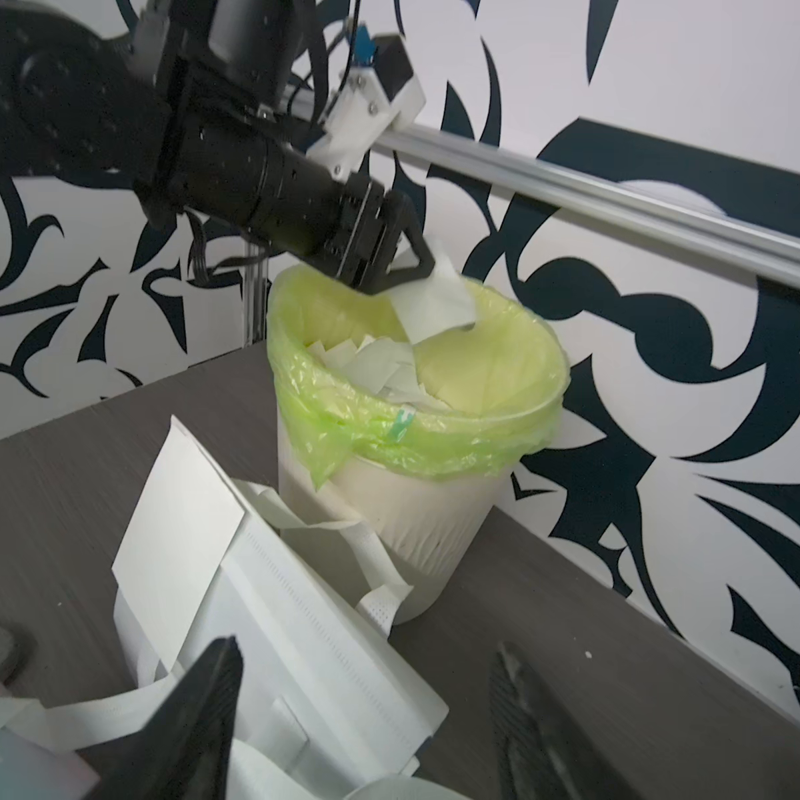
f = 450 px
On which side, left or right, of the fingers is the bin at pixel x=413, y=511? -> Right.
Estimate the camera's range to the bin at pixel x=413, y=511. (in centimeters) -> Approximately 35.1 cm.
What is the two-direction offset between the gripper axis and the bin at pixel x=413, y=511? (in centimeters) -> 2.6 cm to the right; 13.9 cm down.
